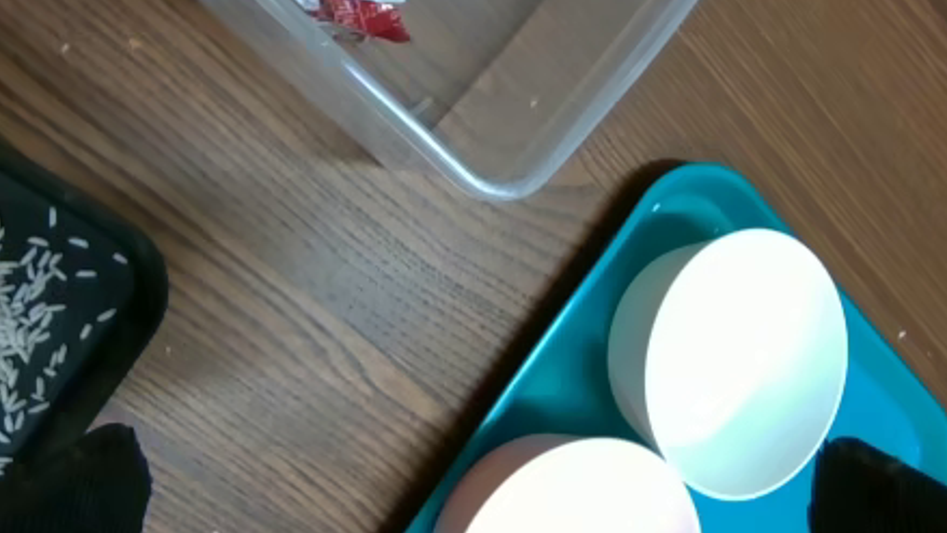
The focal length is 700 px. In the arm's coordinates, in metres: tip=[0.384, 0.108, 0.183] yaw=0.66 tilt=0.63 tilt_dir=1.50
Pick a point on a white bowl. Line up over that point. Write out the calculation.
White bowl: pixel (568, 525)
Where the gripper would land: (259, 298)
Gap right in the image ≈ 0.125 m
Gap up in the image ≈ -0.101 m
Image right, in the arm's axes = (cos(yaw), sin(yaw)) = (cos(0.66), sin(0.66)) = (0.790, 0.613)
Image up, in the arm's axes = (-sin(yaw), cos(yaw)) = (-0.613, 0.790)
Move = gap right × image right + gap up × image up = 0.125 × (0.790, 0.613) + (-0.101) × (-0.613, 0.790) = (0.161, -0.003) m
New position = tip + move = (0.384, 0.108) + (0.161, -0.003) = (0.545, 0.105) m
Length of the move = √(0.161² + (-0.003)²) = 0.161 m
Lined up before the move (within 0.02 m)? 0.161 ≥ 0.02, so no
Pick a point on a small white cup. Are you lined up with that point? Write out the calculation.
Small white cup: pixel (730, 331)
Where the gripper would land: (259, 298)
Gap right in the image ≈ 0.220 m
Gap up in the image ≈ -0.024 m
Image right, in the arm's axes = (cos(yaw), sin(yaw)) = (cos(0.66), sin(0.66)) = (0.790, 0.613)
Image up, in the arm's axes = (-sin(yaw), cos(yaw)) = (-0.613, 0.790)
Move = gap right × image right + gap up × image up = 0.220 × (0.790, 0.613) + (-0.024) × (-0.613, 0.790) = (0.189, 0.116) m
New position = tip + move = (0.384, 0.108) + (0.189, 0.116) = (0.573, 0.224) m
Length of the move = √(0.189² + 0.116²) = 0.222 m
Lined up (within 0.02 m)? 0.222 ≥ 0.02, so no
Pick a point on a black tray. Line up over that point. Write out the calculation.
Black tray: pixel (126, 288)
Where the gripper would land: (259, 298)
Gap right in the image ≈ -0.046 m
Gap up in the image ≈ 0.005 m
Image right, in the arm's axes = (cos(yaw), sin(yaw)) = (cos(0.66), sin(0.66)) = (0.790, 0.613)
Image up, in the arm's axes = (-sin(yaw), cos(yaw)) = (-0.613, 0.790)
Move = gap right × image right + gap up × image up = -0.046 × (0.790, 0.613) + 0.005 × (-0.613, 0.790) = (-0.039, -0.024) m
New position = tip + move = (0.384, 0.108) + (-0.039, -0.024) = (0.345, 0.084) m
Length of the move = √((-0.039)² + (-0.024)²) = 0.046 m
Lined up before the move (within 0.02 m)? 0.046 ≥ 0.02, so no
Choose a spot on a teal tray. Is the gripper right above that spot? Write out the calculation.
Teal tray: pixel (702, 203)
Where the gripper would land: (259, 298)
Gap right in the image ≈ 0.211 m
Gap up in the image ≈ 0.039 m
Image right, in the arm's axes = (cos(yaw), sin(yaw)) = (cos(0.66), sin(0.66)) = (0.790, 0.613)
Image up, in the arm's axes = (-sin(yaw), cos(yaw)) = (-0.613, 0.790)
Move = gap right × image right + gap up × image up = 0.211 × (0.790, 0.613) + 0.039 × (-0.613, 0.790) = (0.143, 0.160) m
New position = tip + move = (0.384, 0.108) + (0.143, 0.160) = (0.527, 0.268) m
Length of the move = √(0.143² + 0.160²) = 0.215 m
Lined up (within 0.02 m)? 0.215 ≥ 0.02, so no
